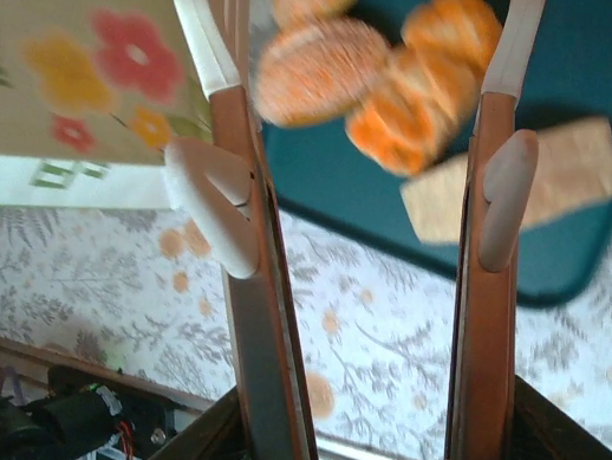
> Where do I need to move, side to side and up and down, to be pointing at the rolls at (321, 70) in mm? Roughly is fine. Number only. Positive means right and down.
(-33, -39)
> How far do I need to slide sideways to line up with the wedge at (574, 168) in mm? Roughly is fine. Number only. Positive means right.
112
